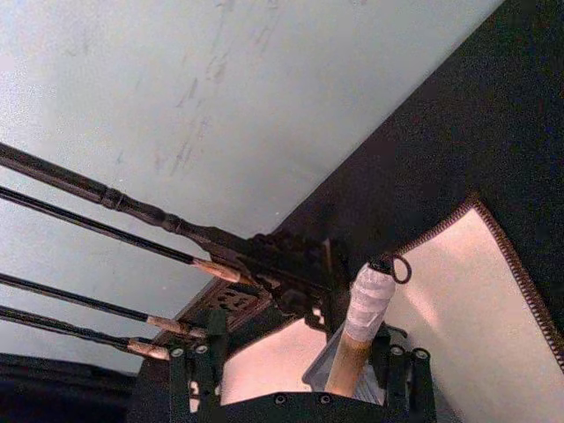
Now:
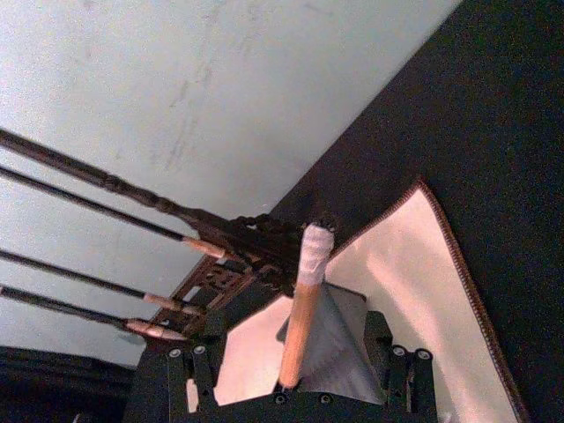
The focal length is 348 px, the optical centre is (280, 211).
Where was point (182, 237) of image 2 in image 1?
[192, 259]
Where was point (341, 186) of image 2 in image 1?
[368, 198]
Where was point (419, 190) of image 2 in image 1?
[473, 211]
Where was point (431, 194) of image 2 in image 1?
[490, 216]
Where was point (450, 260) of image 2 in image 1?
[521, 300]
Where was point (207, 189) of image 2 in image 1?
[215, 197]
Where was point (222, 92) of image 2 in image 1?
[235, 91]
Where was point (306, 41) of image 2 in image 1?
[332, 35]
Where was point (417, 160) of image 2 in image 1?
[465, 173]
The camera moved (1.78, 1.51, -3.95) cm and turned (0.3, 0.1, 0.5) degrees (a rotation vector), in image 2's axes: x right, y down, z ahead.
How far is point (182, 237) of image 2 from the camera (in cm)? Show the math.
Match in image 1: (192, 259)
Lens distortion: small
Without the rotation = (192, 259) rotated by (-0.3, -0.1, -0.5) degrees = (192, 262)
Disparity in y = 262 - 237 = 25 px
Pixels from centre = 262 - 211 = 51 px
Depth = (focal length × move down - pixels from centre × move ahead) / disparity = (348 × 1.51 - 51 × (-3.95)) / 25 = (525.48 - (-201.45)) / 25 = 726.93 / 25 = 29.1 cm
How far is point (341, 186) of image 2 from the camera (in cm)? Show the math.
Match in image 1: (368, 198)
Lens distortion: small
Without the rotation = (368, 198) rotated by (-0.3, -0.1, -0.5) degrees = (367, 199)
Disparity in x = 367 - 341 = 26 px
Pixels from centre = 367 - 280 = 87 px
Depth = (focal length × move right - pixels from centre × move ahead) / disparity = (348 × 1.78 - 87 × (-3.95)) / 26 = (619.44 - (-343.65)) / 26 = 963.09 / 26 = 37.0 cm
